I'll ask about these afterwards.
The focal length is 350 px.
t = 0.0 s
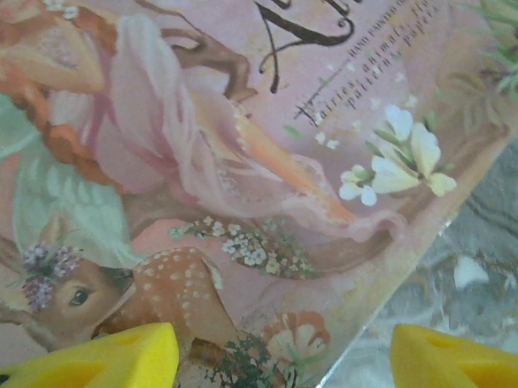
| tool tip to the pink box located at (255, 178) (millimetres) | 46 |
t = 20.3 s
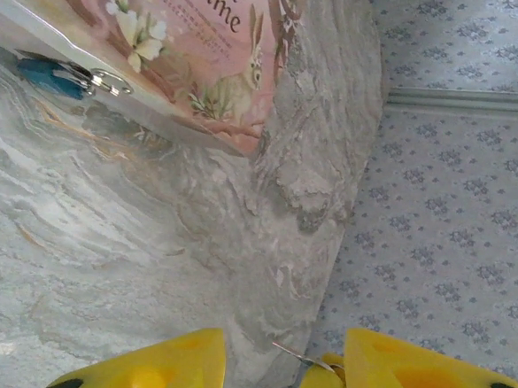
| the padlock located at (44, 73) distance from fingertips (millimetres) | 189 |
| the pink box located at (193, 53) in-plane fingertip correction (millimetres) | left: 52; up: 69 |
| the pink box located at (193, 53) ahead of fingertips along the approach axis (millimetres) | 155 |
